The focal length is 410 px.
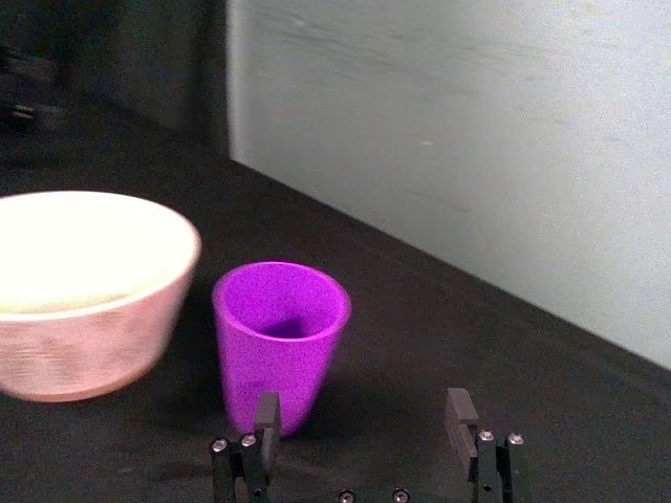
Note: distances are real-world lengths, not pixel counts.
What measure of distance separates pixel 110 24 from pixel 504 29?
2.298 feet

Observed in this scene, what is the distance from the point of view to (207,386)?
0.257 metres

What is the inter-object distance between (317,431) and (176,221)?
0.161 metres

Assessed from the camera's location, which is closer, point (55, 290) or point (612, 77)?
point (55, 290)

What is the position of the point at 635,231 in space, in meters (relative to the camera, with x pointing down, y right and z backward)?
(-0.029, 0.423, -0.574)

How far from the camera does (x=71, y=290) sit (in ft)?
0.912

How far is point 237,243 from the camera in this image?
40.7 centimetres

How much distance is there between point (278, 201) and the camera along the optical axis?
48.8 centimetres

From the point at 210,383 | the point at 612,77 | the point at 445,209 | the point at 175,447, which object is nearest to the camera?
the point at 175,447

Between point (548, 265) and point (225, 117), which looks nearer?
point (548, 265)

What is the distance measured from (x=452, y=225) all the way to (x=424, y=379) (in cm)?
48.1

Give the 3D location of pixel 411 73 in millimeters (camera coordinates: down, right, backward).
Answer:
(-300, 129, -691)

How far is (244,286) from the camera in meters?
0.232

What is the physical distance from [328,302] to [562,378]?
21.6cm

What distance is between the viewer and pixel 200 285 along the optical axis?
13.59 inches

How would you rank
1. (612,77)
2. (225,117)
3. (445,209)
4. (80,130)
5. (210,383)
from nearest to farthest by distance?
(210,383) < (612,77) < (80,130) < (445,209) < (225,117)

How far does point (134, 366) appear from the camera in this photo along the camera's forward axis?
0.224m

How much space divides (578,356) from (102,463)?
351 millimetres

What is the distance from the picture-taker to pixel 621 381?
0.327 metres

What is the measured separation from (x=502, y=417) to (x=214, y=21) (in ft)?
2.724

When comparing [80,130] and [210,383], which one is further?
[80,130]

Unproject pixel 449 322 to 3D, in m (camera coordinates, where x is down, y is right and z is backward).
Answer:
(0.061, 0.099, -0.357)

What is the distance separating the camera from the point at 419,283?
0.397m
